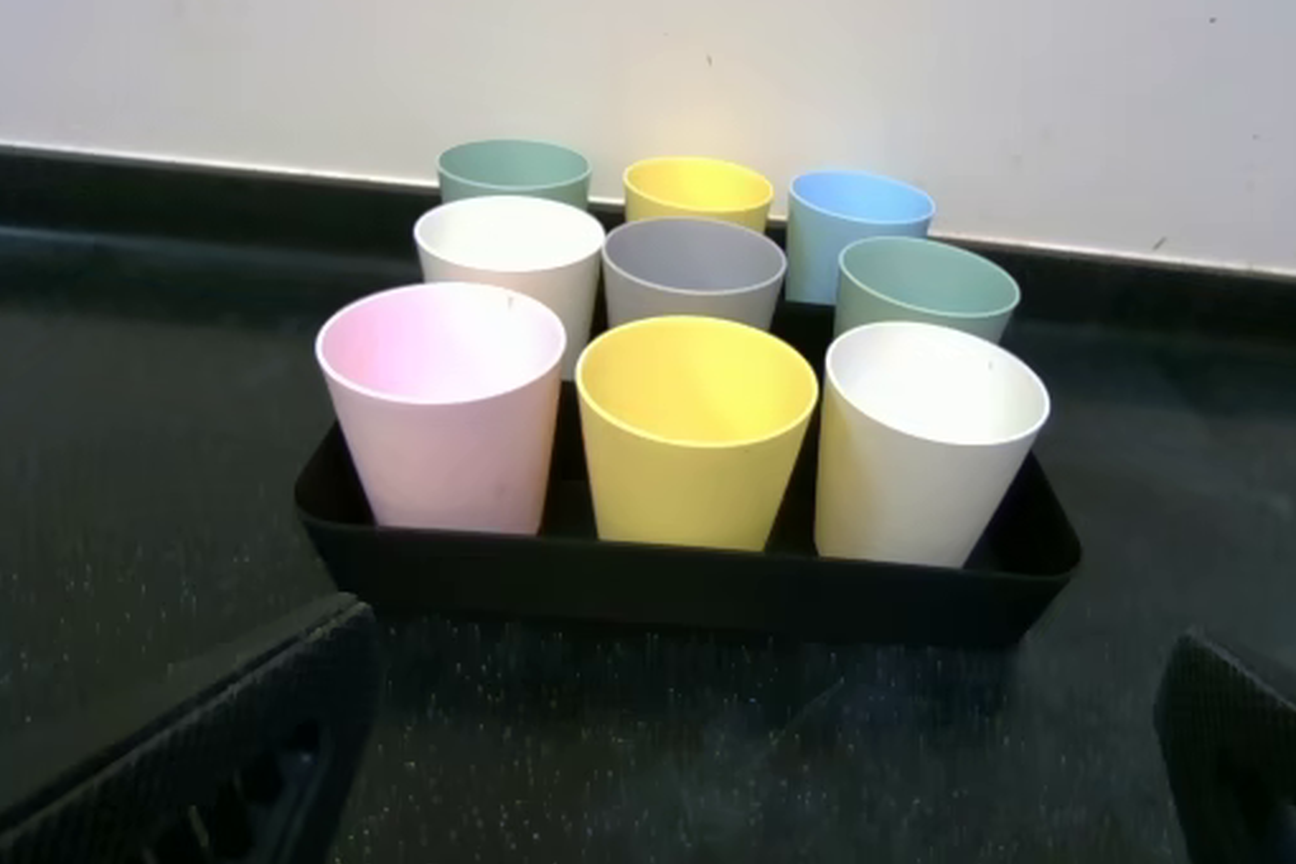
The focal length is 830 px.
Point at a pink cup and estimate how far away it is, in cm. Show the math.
Location: (435, 354)
Endpoints: (430, 528), (444, 282)
Size in pixels = √((444 - 430)² + (528 - 282)²) = 246 px
True size ≈ 8.3 cm
Distance from the camera = focal length · true size / size in pixels = 830 · 8.3 / 246 = 28.0 cm
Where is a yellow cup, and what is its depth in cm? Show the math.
Location: (697, 387)
Endpoints: (697, 318), (697, 545)
Size in pixels = 545 - 318 = 227 px
True size ≈ 7.6 cm
Distance from the camera = focal length · true size / size in pixels = 830 · 7.6 / 227 = 27.8 cm
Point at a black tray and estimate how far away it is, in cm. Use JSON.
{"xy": [555, 575], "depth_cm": 26.2}
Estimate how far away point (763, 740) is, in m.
0.250
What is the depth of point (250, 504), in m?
0.311
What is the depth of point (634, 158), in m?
0.458
